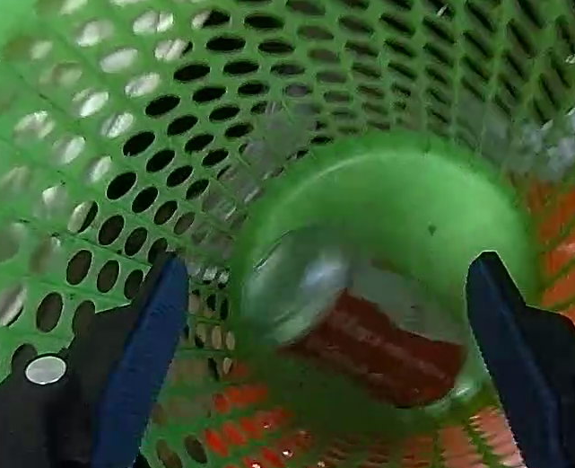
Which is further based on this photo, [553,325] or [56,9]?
[56,9]

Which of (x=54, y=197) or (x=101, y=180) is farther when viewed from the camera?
(x=101, y=180)

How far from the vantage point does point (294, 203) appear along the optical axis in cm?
34.4

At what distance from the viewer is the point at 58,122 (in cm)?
20.8

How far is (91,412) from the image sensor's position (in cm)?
7.9

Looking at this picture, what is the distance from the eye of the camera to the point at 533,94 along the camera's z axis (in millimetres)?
237

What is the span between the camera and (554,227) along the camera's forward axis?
28.3 cm

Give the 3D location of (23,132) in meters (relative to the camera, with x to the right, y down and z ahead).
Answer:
(-0.102, -0.035, 0.192)

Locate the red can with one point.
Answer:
(379, 348)

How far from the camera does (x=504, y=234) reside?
311 millimetres

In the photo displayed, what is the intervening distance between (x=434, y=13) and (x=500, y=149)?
97 millimetres

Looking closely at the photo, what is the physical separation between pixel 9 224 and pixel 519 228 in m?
0.268

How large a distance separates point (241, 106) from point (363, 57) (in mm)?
71

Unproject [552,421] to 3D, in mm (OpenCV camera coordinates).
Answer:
(38, 29, 72)

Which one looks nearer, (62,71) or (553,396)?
(553,396)

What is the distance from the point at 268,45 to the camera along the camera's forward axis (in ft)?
0.889

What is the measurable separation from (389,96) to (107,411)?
0.270m

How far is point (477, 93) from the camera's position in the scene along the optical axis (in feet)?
0.900
